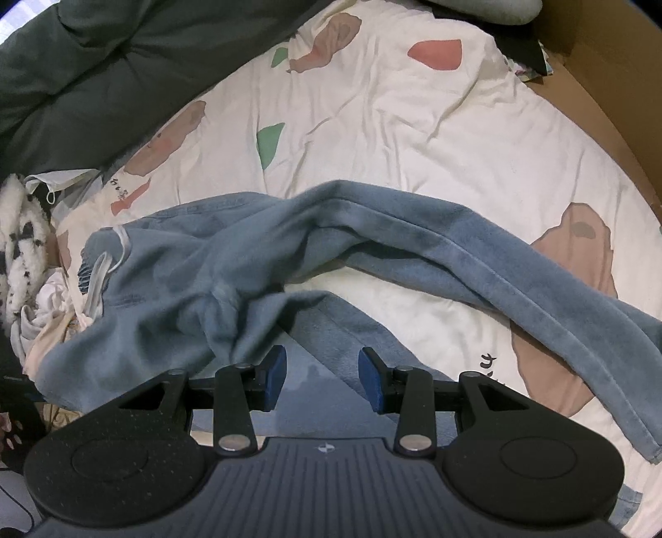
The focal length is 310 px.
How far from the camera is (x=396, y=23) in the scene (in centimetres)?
32.0

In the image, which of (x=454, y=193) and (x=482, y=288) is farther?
(x=454, y=193)

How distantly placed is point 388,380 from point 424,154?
309mm

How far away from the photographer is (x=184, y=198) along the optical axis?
0.40m

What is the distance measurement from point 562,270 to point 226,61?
23.09 inches

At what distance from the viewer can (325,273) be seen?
12.94 inches

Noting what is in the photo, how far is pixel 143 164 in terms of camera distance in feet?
1.51

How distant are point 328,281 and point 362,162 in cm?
14.7

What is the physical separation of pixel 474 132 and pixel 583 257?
0.19 m

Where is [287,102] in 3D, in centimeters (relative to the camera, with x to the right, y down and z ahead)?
(-6.3, -26.4, 39.0)

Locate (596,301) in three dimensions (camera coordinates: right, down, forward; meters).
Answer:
(0.257, 0.014, 0.221)

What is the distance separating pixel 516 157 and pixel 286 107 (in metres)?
0.31

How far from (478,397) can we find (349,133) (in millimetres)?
358

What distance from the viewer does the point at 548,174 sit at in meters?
0.28

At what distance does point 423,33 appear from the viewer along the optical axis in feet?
1.00

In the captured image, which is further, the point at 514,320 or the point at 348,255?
the point at 348,255

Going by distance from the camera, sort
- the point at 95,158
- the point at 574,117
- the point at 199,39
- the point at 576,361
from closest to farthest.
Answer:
the point at 576,361, the point at 574,117, the point at 199,39, the point at 95,158

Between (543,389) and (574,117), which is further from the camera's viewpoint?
(574,117)

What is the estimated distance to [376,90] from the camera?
34.3 cm

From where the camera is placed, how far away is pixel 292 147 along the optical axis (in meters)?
0.37

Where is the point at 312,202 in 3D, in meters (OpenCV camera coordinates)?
(-0.018, -0.078, 0.281)

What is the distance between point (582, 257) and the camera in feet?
0.85

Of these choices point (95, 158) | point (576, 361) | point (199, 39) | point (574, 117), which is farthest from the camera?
point (95, 158)
